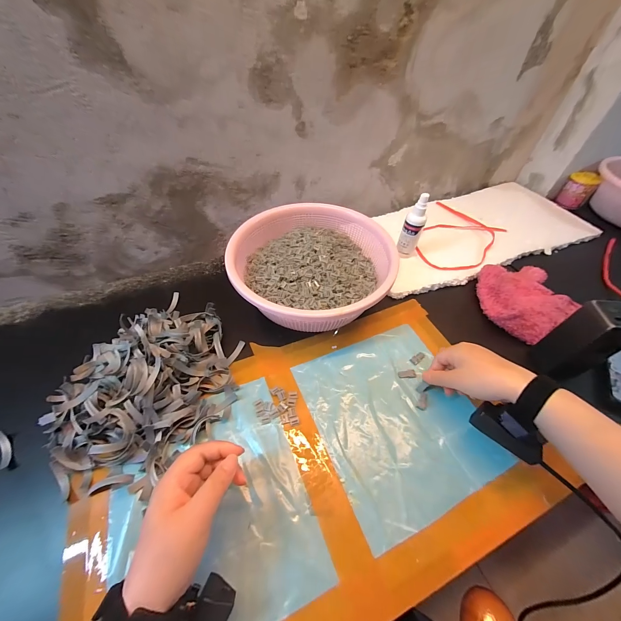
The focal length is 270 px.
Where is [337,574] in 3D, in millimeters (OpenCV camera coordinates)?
(27, 270, 279)

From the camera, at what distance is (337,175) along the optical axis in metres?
0.562

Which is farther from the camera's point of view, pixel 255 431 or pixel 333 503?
pixel 255 431

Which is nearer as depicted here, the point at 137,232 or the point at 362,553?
the point at 362,553

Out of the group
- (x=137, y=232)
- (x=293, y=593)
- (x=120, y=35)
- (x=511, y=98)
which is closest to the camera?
(x=293, y=593)

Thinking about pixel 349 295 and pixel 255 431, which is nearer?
pixel 255 431

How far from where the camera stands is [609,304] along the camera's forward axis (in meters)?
0.349

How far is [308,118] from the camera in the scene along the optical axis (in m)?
0.465

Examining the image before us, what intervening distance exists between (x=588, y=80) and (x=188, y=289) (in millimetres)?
945

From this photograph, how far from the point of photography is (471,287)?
537 millimetres

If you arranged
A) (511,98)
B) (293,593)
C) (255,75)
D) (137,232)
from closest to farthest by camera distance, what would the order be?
(293,593)
(255,75)
(137,232)
(511,98)

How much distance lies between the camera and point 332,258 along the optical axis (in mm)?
505

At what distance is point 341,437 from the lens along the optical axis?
0.364m

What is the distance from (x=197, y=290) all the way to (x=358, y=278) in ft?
0.983

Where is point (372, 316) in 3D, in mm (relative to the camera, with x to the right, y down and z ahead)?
(111, 10, 494)

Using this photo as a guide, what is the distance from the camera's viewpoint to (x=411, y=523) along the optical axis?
311 mm

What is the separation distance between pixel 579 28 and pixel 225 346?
89.1 cm

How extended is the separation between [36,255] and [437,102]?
2.532 ft

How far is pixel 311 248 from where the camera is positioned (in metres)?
0.509

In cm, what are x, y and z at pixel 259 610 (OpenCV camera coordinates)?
(-4.9, 28.9, 26.4)

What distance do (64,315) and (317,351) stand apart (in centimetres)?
48.0

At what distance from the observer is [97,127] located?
372 millimetres

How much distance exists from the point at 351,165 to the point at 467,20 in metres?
0.273
